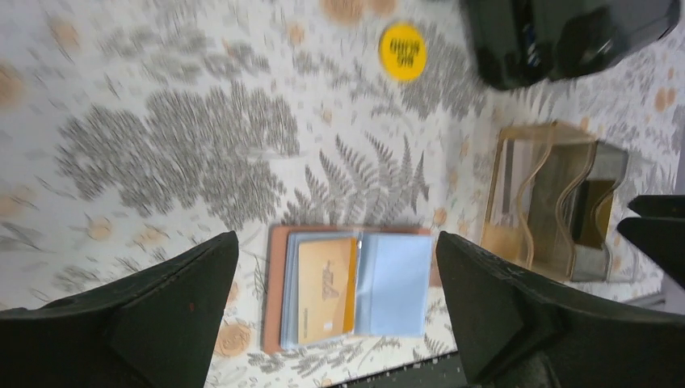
In terms of distance to the camera, which is greater: the spot at (131, 333) or the white-grey card @ (505, 186)?
white-grey card @ (505, 186)

Say the depth of the dark card @ (594, 214). Give it in centimetres.
43.3

Not the pixel distance, the real one: how far is the white-grey card @ (505, 186) from the spot at (503, 323), in centimetres?
34.5

